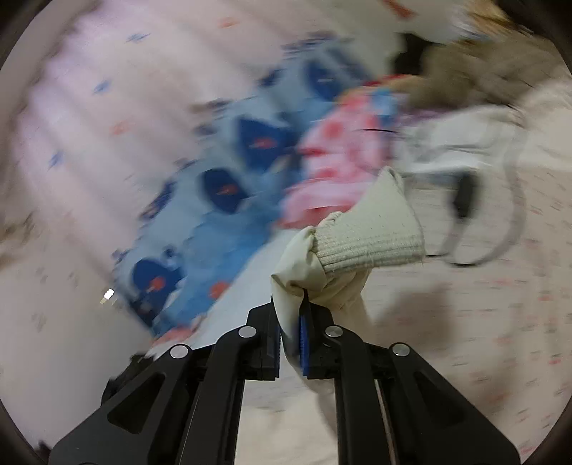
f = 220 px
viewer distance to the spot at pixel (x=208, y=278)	76.1 cm.
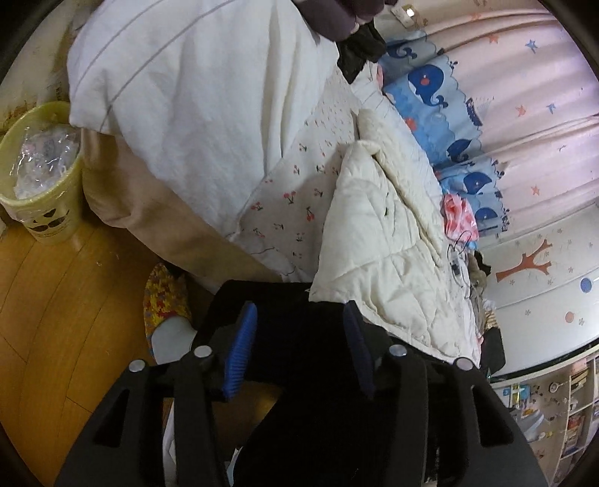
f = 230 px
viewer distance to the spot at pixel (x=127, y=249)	41.4 cm.
